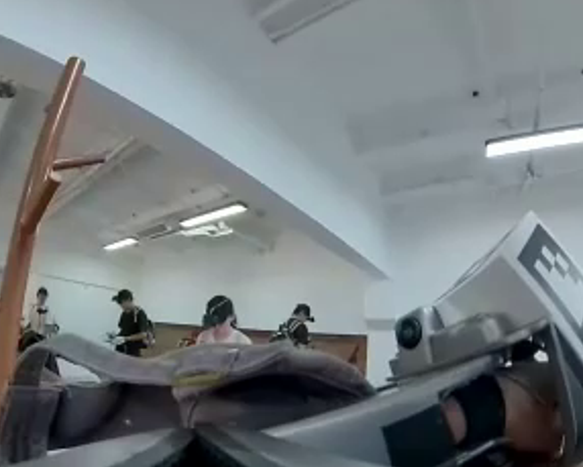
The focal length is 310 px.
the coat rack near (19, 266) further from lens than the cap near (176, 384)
Yes.
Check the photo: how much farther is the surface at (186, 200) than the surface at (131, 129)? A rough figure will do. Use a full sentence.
Seen from the camera, the surface at (186, 200) lies further off than the surface at (131, 129) by about 320 centimetres.
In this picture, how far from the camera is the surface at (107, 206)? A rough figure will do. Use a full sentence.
From the look of it, the surface at (107, 206) is 463 centimetres from the camera.
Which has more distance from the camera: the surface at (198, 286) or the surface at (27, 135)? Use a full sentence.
Of the surface at (27, 135) and the surface at (198, 286), the one sitting further away is the surface at (198, 286).
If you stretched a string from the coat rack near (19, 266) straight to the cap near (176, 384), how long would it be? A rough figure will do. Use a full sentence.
Going straight from the coat rack near (19, 266) to the cap near (176, 384) covers 34 centimetres.
